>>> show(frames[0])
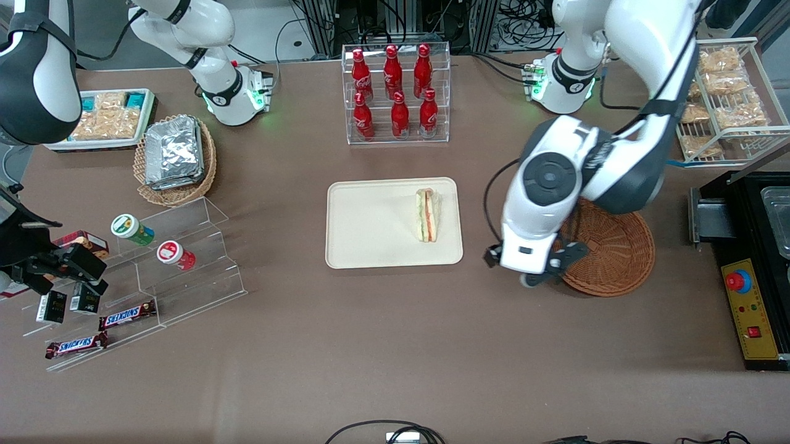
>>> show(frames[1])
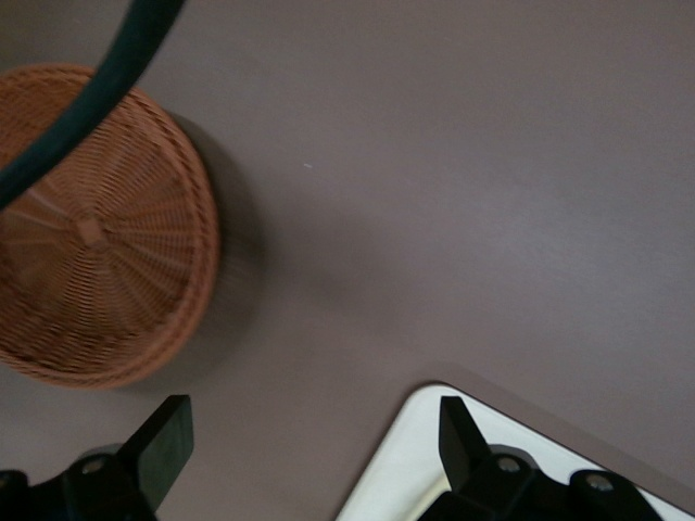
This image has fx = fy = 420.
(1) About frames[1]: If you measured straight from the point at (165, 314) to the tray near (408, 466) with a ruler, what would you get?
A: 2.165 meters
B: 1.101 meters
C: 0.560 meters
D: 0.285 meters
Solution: D
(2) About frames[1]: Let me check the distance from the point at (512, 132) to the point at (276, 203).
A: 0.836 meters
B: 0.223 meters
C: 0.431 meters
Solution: B
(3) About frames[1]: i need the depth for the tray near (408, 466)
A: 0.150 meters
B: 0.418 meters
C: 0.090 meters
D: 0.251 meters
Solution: B
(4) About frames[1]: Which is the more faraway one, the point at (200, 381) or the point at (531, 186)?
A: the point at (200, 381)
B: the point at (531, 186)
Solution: A
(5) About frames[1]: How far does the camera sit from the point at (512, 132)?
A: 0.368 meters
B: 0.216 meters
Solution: A
